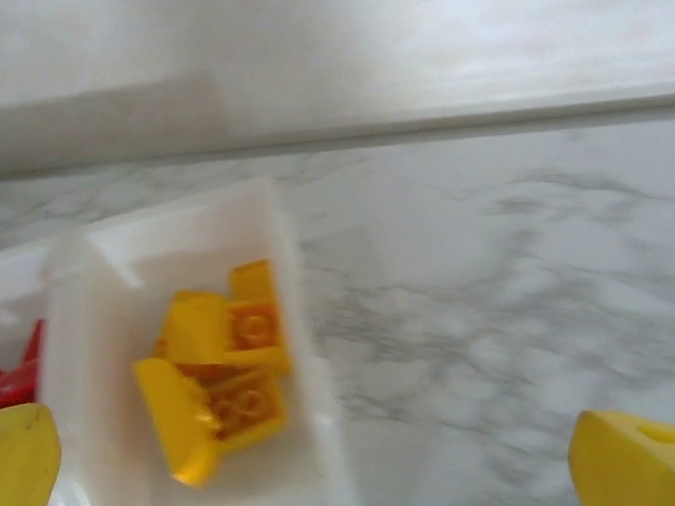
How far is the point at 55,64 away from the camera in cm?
36.6

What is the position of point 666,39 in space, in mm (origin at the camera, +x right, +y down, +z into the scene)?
(229, -150, 368)

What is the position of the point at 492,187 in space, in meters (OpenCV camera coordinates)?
(0.110, -0.047, 0.374)

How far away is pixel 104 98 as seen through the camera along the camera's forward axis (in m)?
0.394

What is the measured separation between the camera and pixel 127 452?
0.278m

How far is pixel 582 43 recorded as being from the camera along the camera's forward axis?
36.8cm

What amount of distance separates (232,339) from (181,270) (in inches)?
2.78

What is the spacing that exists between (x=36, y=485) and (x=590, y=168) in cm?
38.0

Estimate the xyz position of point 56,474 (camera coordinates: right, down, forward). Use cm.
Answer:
(-5.2, 4.1, 9.4)

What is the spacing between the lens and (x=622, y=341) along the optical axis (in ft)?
0.997

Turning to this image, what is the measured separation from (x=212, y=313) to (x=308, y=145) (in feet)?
0.617

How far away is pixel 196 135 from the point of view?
0.431 m

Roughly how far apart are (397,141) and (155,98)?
0.631ft

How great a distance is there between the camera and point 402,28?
0.353m

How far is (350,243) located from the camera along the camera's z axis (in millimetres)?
362

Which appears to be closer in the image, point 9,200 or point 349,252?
point 349,252

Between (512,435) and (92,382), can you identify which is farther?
(512,435)

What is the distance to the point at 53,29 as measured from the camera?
34.2 cm

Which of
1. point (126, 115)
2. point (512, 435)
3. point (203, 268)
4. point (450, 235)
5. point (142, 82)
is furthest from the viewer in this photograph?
point (126, 115)

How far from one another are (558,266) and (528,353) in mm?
63

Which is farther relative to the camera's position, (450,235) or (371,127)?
(371,127)

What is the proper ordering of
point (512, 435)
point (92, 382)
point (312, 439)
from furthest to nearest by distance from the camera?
point (512, 435) > point (92, 382) > point (312, 439)

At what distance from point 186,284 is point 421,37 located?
0.234 metres
